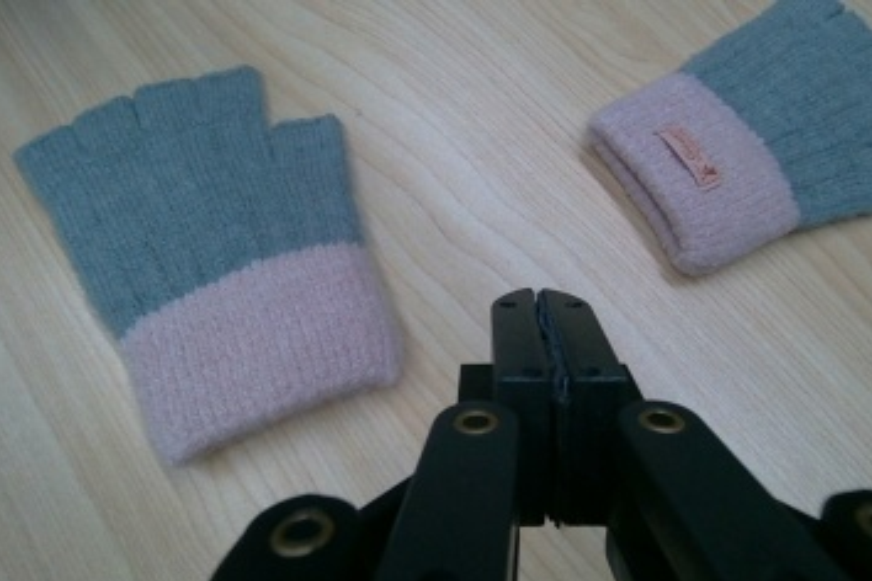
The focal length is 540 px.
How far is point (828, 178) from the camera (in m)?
0.214
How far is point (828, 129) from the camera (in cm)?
22.2
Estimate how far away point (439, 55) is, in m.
0.238
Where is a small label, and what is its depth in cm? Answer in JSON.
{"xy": [683, 144], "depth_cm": 20.6}
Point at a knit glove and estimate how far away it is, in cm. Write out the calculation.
Pixel: (198, 200)
Endpoints: (92, 301), (350, 203)
Size in pixels = sqrt((350 - 92)^2 + (301 - 203)^2) = 276 px
Actual size: about 9.3 cm
Distance = focal length * actual size / size in pixels = 540 * 9.3 / 276 = 18.2 cm
